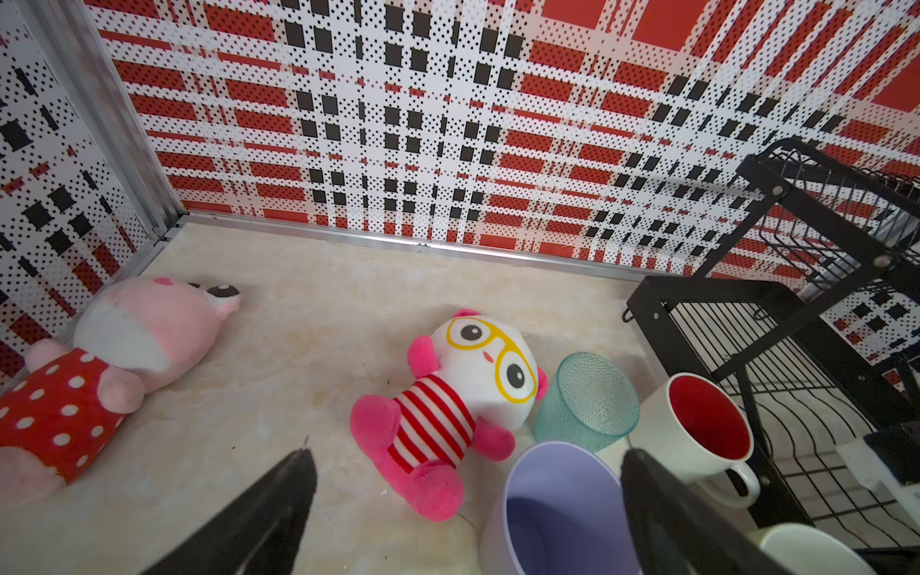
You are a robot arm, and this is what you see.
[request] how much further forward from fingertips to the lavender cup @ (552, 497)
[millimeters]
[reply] 98 mm
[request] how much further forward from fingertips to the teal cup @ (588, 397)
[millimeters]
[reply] 150 mm
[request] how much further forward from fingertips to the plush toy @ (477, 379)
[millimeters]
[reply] 168 mm
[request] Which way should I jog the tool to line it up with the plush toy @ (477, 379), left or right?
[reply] right
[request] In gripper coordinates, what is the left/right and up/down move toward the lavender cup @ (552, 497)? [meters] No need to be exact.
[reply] 0.07 m to the right, 0.17 m down
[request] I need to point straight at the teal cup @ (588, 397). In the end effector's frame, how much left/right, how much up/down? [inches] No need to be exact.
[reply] 4 in to the right, 5 in down
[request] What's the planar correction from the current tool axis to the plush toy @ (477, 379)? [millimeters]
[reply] 12 mm to the right, 122 mm down
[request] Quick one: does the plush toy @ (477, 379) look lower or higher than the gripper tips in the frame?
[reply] higher
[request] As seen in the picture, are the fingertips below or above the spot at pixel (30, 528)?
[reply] above
